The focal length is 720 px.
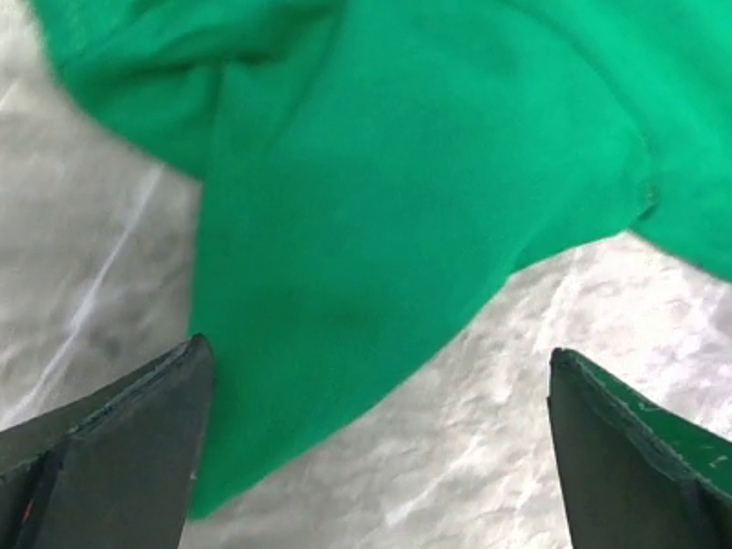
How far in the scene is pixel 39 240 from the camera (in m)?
0.164

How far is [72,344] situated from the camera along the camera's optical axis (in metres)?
0.172

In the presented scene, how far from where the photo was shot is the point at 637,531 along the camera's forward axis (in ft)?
0.295

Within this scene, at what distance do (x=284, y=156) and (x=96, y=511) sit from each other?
92mm

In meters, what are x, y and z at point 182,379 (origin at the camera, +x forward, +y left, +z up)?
(0.132, 0.033, -0.019)

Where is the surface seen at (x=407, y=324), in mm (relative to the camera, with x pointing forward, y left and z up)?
(181, -11, -13)

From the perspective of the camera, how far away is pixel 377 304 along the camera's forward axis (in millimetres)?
176

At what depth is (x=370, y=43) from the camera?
0.166m

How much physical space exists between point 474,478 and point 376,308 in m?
0.092

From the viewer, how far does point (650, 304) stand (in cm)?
25.8

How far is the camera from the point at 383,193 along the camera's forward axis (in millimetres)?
170

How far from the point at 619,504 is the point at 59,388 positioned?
0.431 feet

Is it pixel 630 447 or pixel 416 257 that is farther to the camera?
pixel 416 257

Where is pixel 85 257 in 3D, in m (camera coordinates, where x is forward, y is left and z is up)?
(0.169, 0.065, 0.004)

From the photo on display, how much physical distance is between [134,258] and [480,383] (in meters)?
0.114

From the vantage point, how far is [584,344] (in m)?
0.247

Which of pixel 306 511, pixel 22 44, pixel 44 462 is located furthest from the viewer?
pixel 306 511

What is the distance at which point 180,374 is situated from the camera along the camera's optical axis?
0.131 meters

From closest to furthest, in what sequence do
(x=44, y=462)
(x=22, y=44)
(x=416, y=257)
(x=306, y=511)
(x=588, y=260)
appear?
1. (x=44, y=462)
2. (x=22, y=44)
3. (x=416, y=257)
4. (x=306, y=511)
5. (x=588, y=260)

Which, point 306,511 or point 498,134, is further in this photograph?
point 306,511

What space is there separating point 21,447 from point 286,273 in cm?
8.6

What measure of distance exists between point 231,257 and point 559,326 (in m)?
0.121

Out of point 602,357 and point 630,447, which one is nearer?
point 630,447
